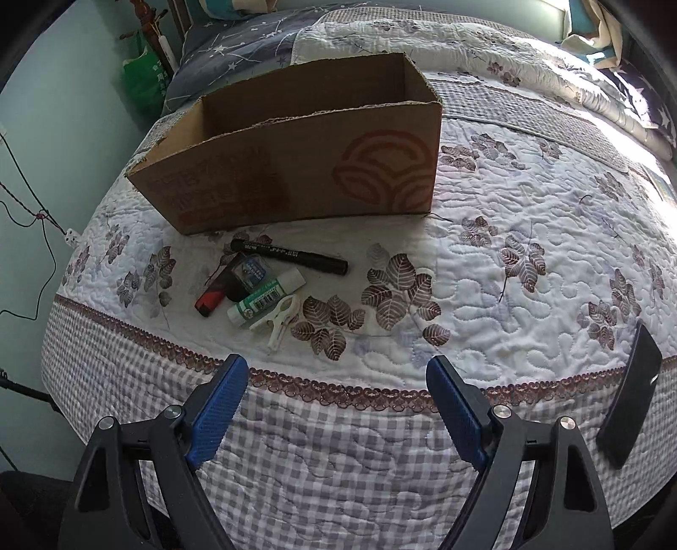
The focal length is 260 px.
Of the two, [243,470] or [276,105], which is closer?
[243,470]

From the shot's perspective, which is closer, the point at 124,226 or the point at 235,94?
the point at 235,94

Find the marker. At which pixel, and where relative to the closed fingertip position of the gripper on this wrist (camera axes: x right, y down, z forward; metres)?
[290,256], offset (-0.044, -0.068, 0.117)

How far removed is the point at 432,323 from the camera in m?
0.207

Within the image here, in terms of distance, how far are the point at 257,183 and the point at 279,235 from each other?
6.4 cm

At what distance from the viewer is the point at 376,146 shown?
18.4 cm

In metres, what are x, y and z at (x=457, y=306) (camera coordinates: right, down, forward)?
(0.106, 0.015, 0.208)

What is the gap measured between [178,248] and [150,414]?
0.212 m

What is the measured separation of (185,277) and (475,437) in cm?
31.3

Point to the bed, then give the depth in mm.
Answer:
[529, 237], 219 mm

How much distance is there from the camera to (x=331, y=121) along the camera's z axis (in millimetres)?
164

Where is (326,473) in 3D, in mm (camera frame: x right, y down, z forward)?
(-6, 139, 162)

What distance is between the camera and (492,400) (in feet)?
0.535

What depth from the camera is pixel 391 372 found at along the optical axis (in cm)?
19.5

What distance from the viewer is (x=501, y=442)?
57 mm

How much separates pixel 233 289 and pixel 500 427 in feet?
0.795

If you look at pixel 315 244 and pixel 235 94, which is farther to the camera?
pixel 235 94

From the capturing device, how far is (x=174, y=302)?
263mm

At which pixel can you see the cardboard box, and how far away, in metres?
(305, 178), 0.221 metres

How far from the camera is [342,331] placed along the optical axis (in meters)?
0.218
